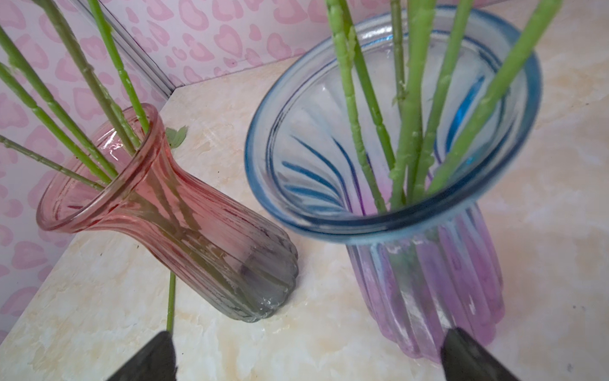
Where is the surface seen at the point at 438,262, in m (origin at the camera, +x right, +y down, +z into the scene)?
(0.064, 0.031, 0.137)

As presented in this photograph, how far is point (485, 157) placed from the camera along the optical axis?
0.075 meters

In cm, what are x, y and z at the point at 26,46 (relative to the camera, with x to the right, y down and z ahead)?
(-58.6, -28.5, 60.7)

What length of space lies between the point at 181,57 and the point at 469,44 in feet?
2.653

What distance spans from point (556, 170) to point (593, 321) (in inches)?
4.89

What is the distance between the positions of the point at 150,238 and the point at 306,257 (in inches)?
6.91

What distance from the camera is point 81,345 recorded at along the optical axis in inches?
17.05

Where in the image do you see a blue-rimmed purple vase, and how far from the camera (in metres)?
(424, 275), 0.141 metres

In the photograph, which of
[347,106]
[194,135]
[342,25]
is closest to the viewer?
[342,25]

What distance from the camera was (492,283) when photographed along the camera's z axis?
0.168 meters

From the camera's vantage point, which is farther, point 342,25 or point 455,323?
point 455,323

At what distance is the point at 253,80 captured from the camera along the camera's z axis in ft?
2.068

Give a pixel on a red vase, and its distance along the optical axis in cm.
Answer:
(174, 217), 21.5 cm

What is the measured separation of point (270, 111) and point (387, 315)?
0.464 feet

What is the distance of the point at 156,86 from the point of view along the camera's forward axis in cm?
83.0

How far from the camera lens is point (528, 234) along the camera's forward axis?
0.823 ft

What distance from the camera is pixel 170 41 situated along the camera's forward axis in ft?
2.366

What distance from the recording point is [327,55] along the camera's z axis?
13.2 cm

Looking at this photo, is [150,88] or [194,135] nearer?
[194,135]
